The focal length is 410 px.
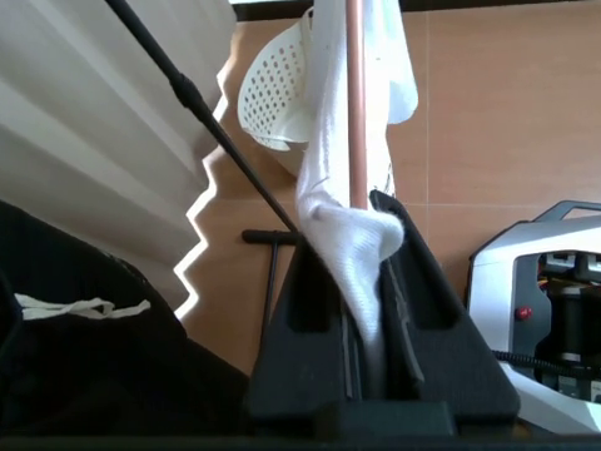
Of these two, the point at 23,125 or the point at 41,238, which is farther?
the point at 23,125

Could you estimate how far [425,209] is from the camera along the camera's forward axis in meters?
1.325

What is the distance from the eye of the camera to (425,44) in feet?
4.991

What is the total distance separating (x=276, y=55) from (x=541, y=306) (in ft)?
3.503

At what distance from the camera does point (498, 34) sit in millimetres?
1432

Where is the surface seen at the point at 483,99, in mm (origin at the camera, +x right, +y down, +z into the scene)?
(637, -438, 1375)

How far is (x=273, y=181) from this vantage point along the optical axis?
1.523 m

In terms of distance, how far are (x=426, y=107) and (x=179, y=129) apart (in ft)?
2.775

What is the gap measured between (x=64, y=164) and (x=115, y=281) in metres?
0.500

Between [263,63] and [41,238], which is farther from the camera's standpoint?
[263,63]

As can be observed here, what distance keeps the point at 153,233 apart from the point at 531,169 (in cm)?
118.9

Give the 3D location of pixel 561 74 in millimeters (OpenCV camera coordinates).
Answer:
(880, -510, 1314)

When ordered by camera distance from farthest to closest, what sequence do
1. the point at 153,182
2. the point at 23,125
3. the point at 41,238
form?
the point at 153,182 > the point at 23,125 > the point at 41,238

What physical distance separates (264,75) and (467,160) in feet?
2.384

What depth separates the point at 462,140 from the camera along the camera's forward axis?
1354 mm

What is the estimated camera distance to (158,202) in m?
1.252

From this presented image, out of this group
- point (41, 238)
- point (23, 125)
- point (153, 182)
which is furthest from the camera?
point (153, 182)

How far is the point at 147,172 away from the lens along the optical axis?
1.180 m

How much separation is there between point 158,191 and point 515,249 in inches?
39.50

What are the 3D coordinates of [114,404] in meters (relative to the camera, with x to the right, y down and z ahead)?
(-0.175, 0.169, 0.394)

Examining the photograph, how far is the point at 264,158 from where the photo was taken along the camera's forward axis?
61.65 inches

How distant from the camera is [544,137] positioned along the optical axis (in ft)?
4.164

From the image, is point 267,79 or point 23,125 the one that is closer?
point 23,125
